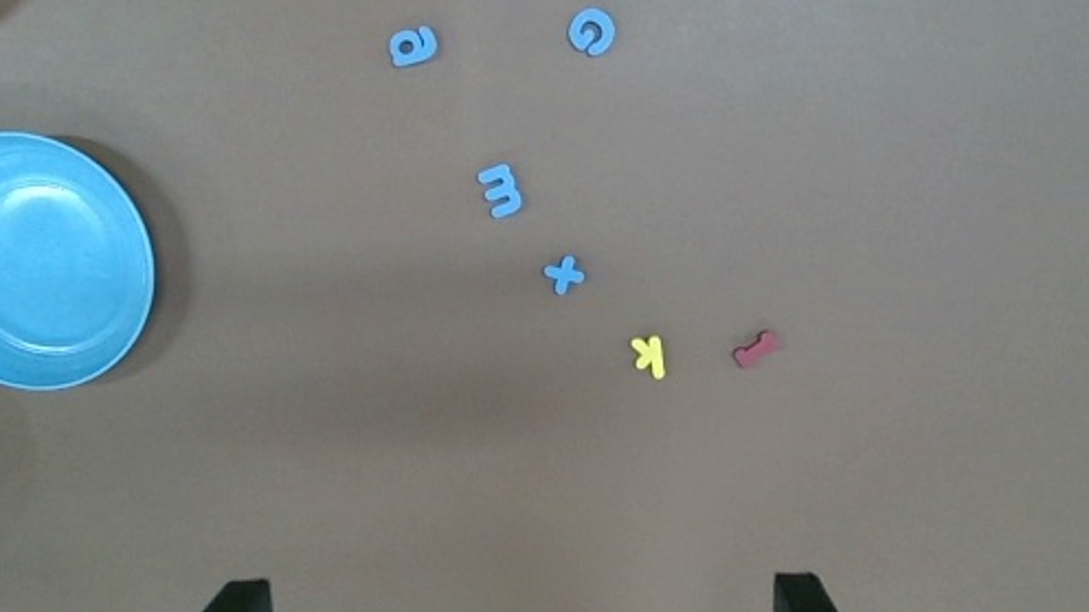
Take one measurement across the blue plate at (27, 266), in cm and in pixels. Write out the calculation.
True size ≈ 19.7 cm
Edges: (25, 134), (25, 387)
Size in pixels = 387 - 134 = 253 px
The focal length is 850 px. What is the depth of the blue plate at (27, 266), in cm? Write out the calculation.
Depth = focal length * true size / size in pixels = 850 * 19.7 / 253 = 66.2 cm
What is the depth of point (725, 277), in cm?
64.5
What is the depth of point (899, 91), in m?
0.614
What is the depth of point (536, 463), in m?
0.680
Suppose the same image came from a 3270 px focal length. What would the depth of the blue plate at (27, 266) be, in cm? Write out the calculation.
Depth = focal length * true size / size in pixels = 3270 * 19.7 / 253 = 254.6 cm
